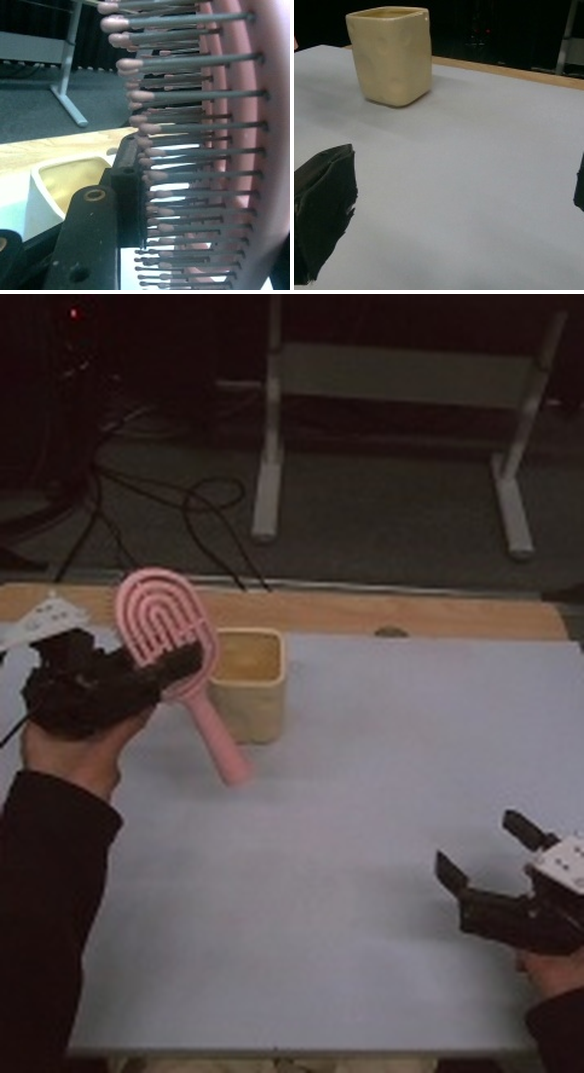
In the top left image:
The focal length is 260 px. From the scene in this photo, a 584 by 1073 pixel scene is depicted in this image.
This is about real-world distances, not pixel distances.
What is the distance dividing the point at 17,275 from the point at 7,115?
164.3 centimetres

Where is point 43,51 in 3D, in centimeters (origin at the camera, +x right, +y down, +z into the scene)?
(-61.9, -57.1, 162.3)

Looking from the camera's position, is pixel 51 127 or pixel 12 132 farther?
pixel 51 127

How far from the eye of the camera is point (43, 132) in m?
1.487

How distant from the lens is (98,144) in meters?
0.523

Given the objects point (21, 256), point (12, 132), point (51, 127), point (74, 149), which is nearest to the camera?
point (21, 256)

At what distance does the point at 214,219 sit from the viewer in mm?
71

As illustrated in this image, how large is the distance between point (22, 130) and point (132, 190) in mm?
1520

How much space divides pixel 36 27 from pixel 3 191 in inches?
61.72

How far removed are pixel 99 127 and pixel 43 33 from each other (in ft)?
2.232

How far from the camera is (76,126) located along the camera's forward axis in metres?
1.628

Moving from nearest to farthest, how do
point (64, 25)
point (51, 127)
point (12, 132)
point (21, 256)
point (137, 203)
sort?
1. point (21, 256)
2. point (137, 203)
3. point (12, 132)
4. point (51, 127)
5. point (64, 25)

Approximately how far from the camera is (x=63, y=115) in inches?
66.03

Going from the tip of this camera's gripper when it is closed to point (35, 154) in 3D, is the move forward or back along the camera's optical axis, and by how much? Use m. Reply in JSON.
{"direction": "forward", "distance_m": 0.330}

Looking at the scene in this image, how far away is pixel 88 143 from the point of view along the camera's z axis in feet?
1.691

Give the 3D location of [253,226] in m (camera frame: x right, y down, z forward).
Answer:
(0.027, 0.020, 0.064)

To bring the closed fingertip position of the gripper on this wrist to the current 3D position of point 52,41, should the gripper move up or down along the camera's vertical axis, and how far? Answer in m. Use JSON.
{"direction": "up", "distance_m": 0.633}

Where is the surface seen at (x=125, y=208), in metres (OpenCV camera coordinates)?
(-0.006, 0.020, 0.083)

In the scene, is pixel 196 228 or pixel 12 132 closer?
pixel 196 228

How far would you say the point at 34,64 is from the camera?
208.6cm

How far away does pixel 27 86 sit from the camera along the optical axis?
71.85 inches

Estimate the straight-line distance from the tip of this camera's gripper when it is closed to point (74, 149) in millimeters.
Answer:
398

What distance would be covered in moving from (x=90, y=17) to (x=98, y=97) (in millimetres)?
571

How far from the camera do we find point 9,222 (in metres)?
0.312

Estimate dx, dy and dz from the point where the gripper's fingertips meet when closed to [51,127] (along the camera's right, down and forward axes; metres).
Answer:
(-0.554, -0.109, 1.430)

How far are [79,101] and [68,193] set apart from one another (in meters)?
1.662

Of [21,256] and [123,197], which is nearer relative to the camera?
[21,256]
